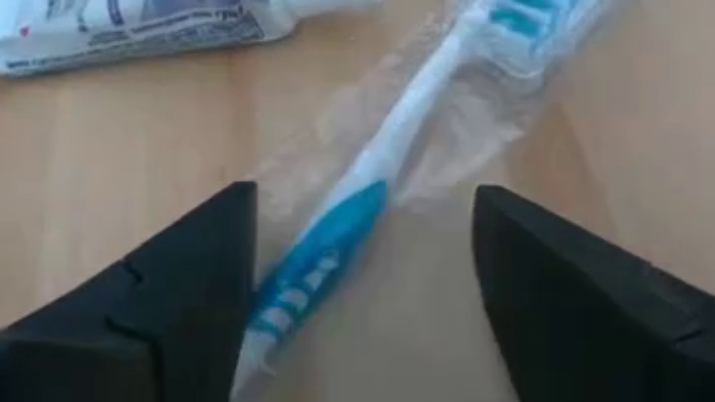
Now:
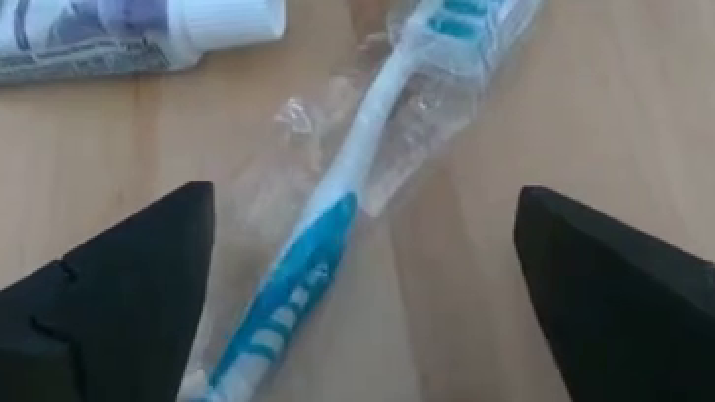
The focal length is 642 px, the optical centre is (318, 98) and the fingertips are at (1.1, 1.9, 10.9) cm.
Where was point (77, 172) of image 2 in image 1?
[176, 149]
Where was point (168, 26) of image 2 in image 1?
out of view
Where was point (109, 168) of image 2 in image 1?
[206, 144]
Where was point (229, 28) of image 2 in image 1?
out of view
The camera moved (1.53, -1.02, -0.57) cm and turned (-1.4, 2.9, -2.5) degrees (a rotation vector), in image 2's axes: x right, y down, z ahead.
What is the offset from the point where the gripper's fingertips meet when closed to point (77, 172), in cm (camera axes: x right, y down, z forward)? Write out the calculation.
In image 1: (176, 149)
Lens distortion: small
With the camera's turn undone = (176, 149) rotated by (1.4, -2.9, 2.5) degrees = (140, 127)
Shift in x = 140 - 77 = 63 px
Pixels from centre = 140 - 318 = -178 px
Depth = (focal length · move right - pixels from centre · move ahead) / shift = (642 · 1.53 - (-178) · (-0.57)) / 63 = (982.26 - 101.46) / 63 = 880.8 / 63 = 14.0 cm
Right of the camera = (x - centre x) · depth / focal length = (77 - 318) · 14.0 / 642 = -5.3 cm
Down from the camera = (y - centre y) · depth / focal length = (172 - 98) · 14.0 / 642 = 1.6 cm
From the fingertips = (right, down, depth) - fingertips = (-5.3, 1.6, 14.0) - (1.1, 1.9, 10.9) = (-6.4, -0.3, 3.1) cm
Between the fingers? no
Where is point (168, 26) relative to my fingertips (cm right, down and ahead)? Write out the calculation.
In image 1: out of view, so can't triangulate
Estimated depth ≈ 13.1 cm
Right of the camera = (x - centre x) · depth / focal length = (168 - 318) · 13.1 / 642 = -3.1 cm
Down from the camera = (y - centre y) · depth / focal length = (26 - 98) · 13.1 / 642 = -1.5 cm
From the fingertips = (right, down, depth) - fingertips = (-3.1, -1.5, 13.1) - (1.1, 1.9, 10.9) = (-4.2, -3.4, 2.2) cm
Between the fingers? no
